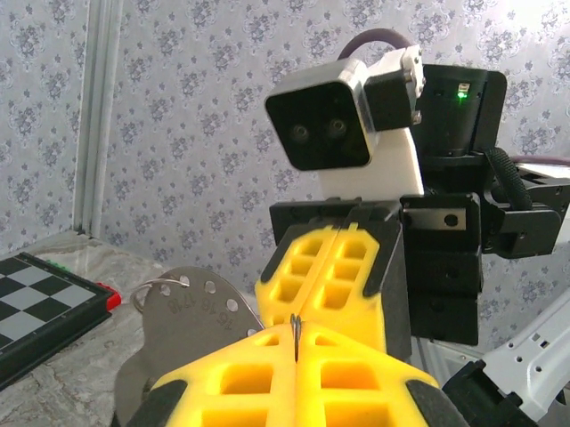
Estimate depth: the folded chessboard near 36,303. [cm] Approximately 46.3 centimeters
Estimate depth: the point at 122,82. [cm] Approximately 71.7 centimeters
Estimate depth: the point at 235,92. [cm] Approximately 67.8 centimeters
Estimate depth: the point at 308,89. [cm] Approximately 14.2 centimeters
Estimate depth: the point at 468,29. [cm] Approximately 57.8 centimeters
